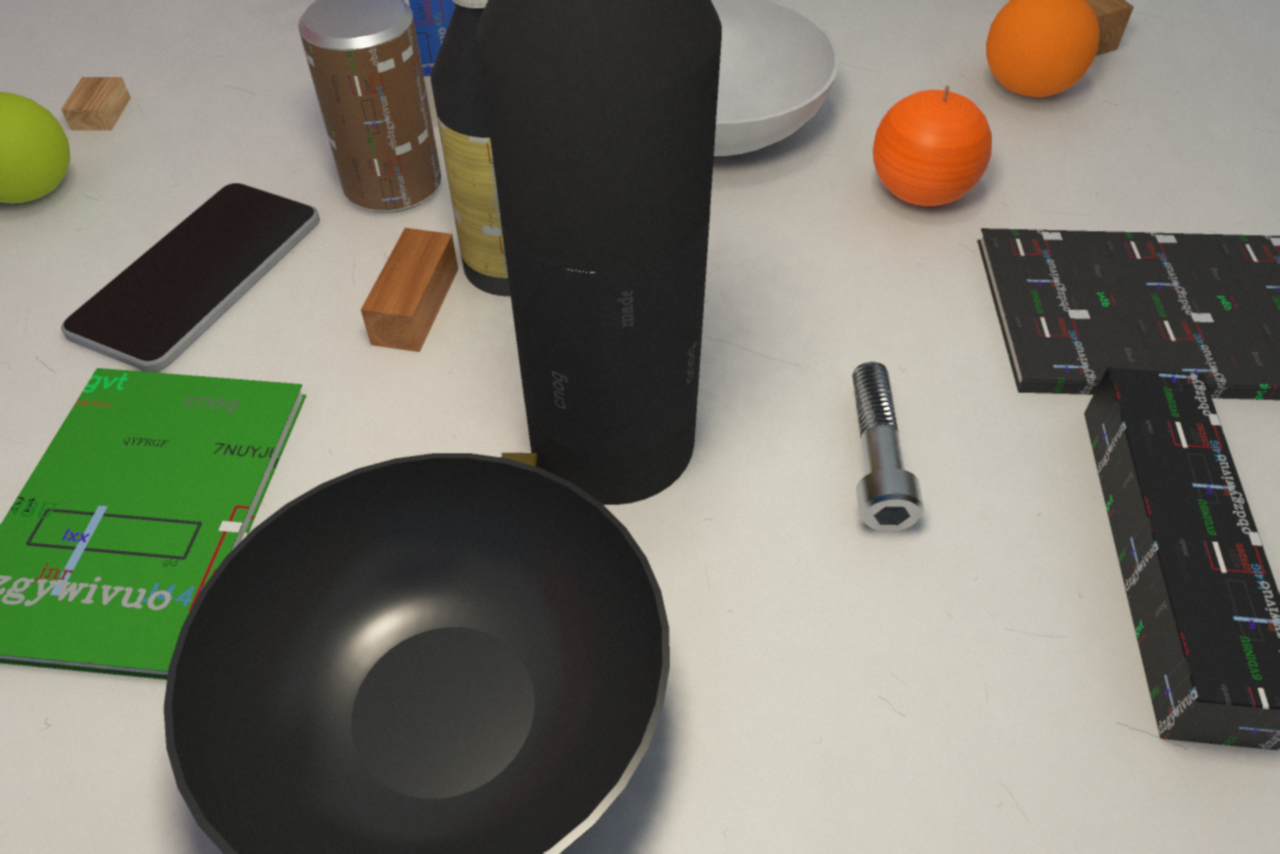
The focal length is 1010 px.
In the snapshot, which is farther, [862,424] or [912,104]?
[912,104]

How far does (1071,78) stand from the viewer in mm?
719

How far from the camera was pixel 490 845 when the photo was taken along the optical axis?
1.281 feet

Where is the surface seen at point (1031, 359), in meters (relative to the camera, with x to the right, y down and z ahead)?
(0.219, -0.038, 0.565)

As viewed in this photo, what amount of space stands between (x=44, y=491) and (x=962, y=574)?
1.493 ft

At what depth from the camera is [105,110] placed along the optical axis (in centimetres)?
71.5

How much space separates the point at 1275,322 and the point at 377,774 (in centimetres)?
54.3

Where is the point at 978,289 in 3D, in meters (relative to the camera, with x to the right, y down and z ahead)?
(0.206, -0.084, 0.617)

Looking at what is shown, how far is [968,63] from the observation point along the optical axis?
783mm

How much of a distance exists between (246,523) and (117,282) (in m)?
0.209

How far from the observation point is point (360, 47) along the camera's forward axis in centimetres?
57.2

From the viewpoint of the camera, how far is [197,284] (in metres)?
0.607

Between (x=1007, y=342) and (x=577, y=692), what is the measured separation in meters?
0.326

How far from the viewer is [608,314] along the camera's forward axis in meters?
0.411

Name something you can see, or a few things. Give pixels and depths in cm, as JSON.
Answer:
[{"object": "block", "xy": [410, 290], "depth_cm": 57.5}, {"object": "can", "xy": [373, 100], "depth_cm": 59.8}]

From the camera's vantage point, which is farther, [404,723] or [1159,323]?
[1159,323]

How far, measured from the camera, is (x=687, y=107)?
13.90 inches

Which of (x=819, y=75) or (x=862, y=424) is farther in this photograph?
(x=819, y=75)
